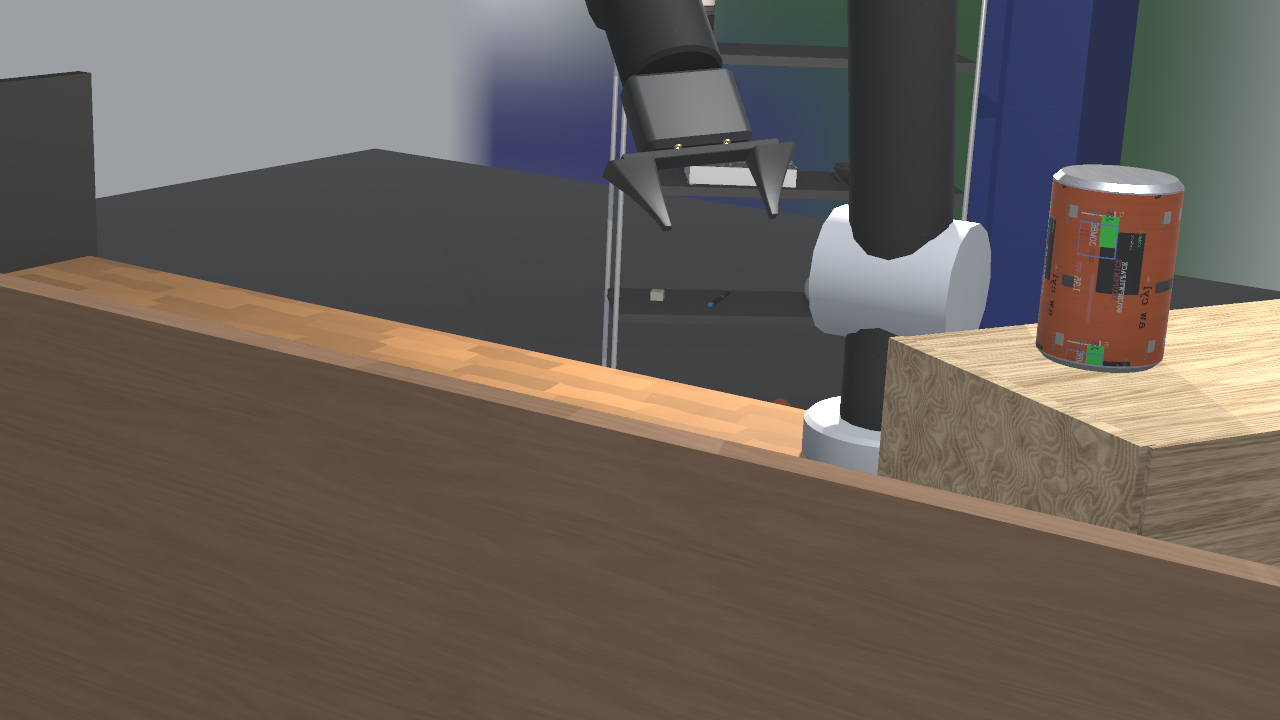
Query: Range to the can located at column 1109, row 267?
a) 608 mm
b) 1048 mm
Result: b
Query: Please compute the straight-line distance between point column 658, row 202 and point column 1259, row 641.
a) 795 mm
b) 562 mm
c) 397 mm
d) 1125 mm
Result: b
Query: Determine whether point column 658, row 202 is positioned at a distance of less than 900 mm from the camera.
a) Yes
b) No
Result: b
Query: Tell me the distance from the viewpoint to point column 1259, row 641.
a) 696 mm
b) 320 mm
c) 147 mm
Result: a
Query: How far into the scene is point column 742, row 175, counting from the camera?
a) 3123 mm
b) 13700 mm
c) 6541 mm
Result: a
Query: Which one is less deep in the scene, point column 1051, row 298 or point column 983, row 238?
a) point column 1051, row 298
b) point column 983, row 238
Result: a
Query: Camera distance of point column 1037, row 333?
a) 1098 mm
b) 2150 mm
Result: a
